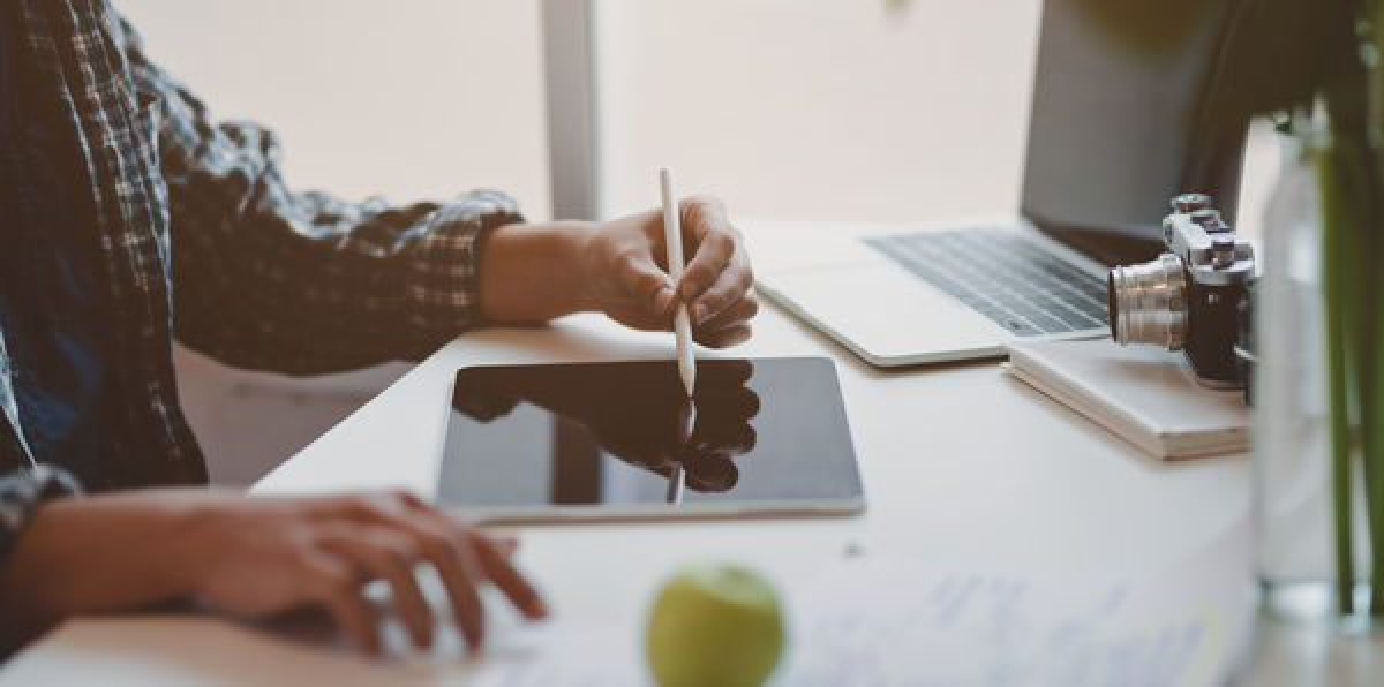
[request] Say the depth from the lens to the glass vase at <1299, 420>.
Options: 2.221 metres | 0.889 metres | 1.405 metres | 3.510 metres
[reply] 0.889 metres
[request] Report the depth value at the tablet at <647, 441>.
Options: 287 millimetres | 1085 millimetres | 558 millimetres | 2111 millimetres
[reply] 1085 millimetres
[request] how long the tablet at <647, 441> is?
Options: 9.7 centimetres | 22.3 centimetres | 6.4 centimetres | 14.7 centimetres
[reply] 22.3 centimetres
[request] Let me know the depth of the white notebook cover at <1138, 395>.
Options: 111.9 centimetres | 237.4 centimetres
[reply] 111.9 centimetres
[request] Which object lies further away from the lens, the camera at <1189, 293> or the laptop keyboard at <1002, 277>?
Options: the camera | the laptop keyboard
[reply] the laptop keyboard
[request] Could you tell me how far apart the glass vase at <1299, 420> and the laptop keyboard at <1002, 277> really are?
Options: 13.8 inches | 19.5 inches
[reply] 19.5 inches
